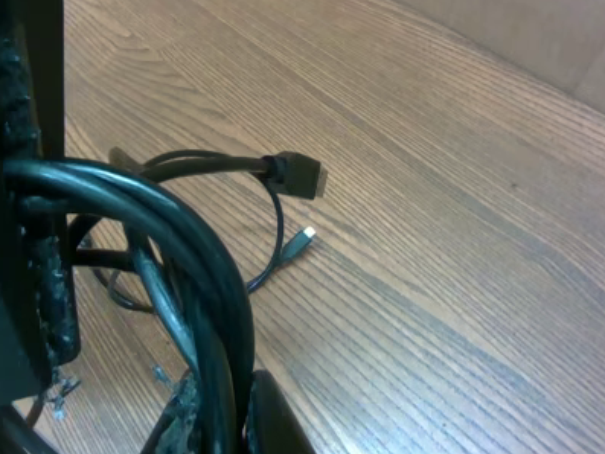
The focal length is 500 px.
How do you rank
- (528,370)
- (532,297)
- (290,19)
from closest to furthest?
(528,370) → (532,297) → (290,19)

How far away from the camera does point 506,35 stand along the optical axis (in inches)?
20.16

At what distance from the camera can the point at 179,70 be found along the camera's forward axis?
529 mm

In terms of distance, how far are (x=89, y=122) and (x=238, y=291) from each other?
472 millimetres

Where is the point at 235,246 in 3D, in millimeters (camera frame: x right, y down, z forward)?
(-58, 16, 420)

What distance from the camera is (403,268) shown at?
40.9 cm

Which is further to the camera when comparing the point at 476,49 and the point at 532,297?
the point at 476,49

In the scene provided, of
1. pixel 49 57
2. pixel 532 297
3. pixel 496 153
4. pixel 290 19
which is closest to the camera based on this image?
pixel 49 57

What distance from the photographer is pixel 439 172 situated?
1.499ft

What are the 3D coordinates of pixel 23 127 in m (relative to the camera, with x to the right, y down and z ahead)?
(-0.048, -0.017, 0.080)

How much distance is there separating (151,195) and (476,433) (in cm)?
33.5

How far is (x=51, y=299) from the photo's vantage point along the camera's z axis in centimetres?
9.1

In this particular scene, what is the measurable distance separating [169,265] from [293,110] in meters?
0.425

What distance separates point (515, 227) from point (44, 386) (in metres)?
0.406

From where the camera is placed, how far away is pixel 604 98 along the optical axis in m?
0.481

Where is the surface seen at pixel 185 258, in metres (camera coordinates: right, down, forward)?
(-0.020, 0.005, 0.084)

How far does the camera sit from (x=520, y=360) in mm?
374

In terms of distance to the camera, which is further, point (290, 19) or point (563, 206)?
point (290, 19)

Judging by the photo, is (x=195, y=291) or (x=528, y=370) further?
(x=528, y=370)

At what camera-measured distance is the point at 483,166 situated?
0.459 m

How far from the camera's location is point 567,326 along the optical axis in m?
0.387

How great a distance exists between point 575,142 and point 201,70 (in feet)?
1.213

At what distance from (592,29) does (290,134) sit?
0.901ft
